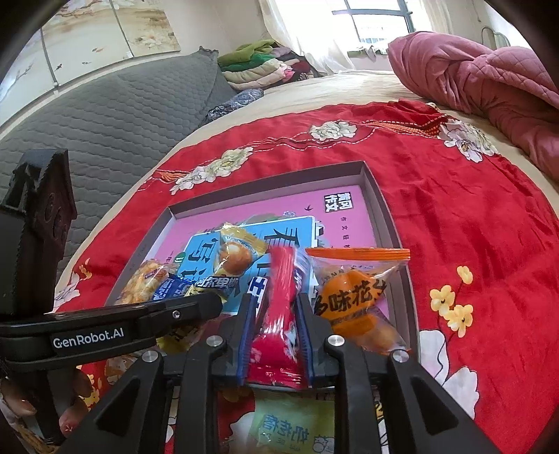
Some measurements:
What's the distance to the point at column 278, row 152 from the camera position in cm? 35.5 cm.
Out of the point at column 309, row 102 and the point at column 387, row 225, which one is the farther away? The point at column 309, row 102.
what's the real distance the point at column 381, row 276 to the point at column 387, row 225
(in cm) 6.8 cm.
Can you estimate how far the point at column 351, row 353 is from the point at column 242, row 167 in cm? 35.8 cm.
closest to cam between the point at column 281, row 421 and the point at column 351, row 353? The point at column 351, row 353.
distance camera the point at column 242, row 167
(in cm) 36.6 cm.
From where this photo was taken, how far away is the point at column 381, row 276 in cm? 10.7 cm.
